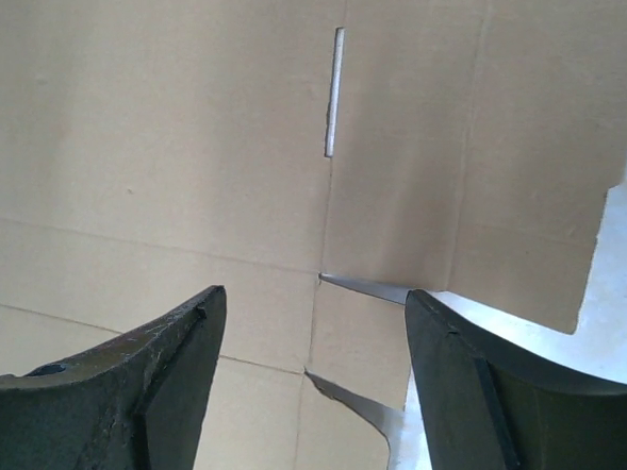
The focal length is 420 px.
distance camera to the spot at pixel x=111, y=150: 9.5 inches
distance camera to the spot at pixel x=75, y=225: 10.2 inches
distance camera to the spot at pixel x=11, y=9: 9.6 inches
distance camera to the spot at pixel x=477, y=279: 7.4 inches
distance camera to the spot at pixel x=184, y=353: 4.2 inches
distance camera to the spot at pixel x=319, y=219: 8.5 inches
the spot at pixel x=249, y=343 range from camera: 9.4 inches
